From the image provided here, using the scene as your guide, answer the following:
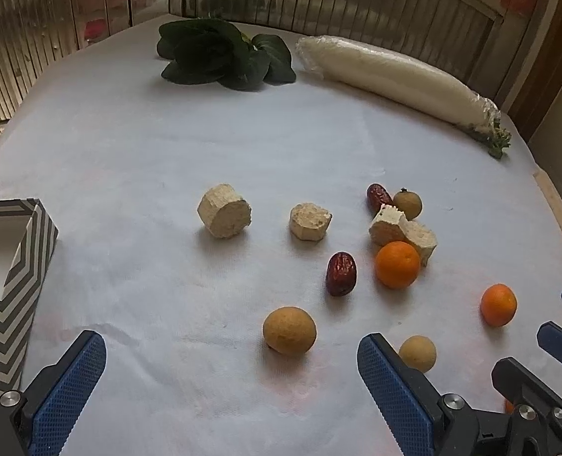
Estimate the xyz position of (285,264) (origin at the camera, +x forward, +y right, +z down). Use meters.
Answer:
(0.196, 0.003, 0.023)

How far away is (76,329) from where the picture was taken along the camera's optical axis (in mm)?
140

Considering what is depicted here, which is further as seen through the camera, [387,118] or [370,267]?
[387,118]

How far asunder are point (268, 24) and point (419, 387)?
58.4 cm

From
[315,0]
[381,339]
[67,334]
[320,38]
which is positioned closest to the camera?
[381,339]

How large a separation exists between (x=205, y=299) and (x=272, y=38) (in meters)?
0.33

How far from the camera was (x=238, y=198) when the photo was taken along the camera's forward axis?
18.6 centimetres

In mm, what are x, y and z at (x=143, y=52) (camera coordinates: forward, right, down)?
(363, -187, -264)

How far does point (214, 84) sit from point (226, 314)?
26.8 centimetres

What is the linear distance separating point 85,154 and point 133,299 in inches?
5.99

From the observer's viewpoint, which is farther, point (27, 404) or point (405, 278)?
point (405, 278)

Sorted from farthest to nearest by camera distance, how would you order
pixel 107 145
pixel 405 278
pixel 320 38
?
pixel 320 38, pixel 107 145, pixel 405 278

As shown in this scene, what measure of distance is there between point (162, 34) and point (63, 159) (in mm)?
188

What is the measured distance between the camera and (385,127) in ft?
1.08

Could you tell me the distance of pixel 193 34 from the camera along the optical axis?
29.5 cm

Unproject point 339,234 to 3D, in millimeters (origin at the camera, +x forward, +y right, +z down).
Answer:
(220, 43, 4)

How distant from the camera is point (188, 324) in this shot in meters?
0.16

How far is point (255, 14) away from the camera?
0.46 metres

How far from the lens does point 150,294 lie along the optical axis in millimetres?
165

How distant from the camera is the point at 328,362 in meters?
0.16

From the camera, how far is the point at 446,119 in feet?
1.24

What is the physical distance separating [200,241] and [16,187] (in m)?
0.18

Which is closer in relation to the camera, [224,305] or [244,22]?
[224,305]
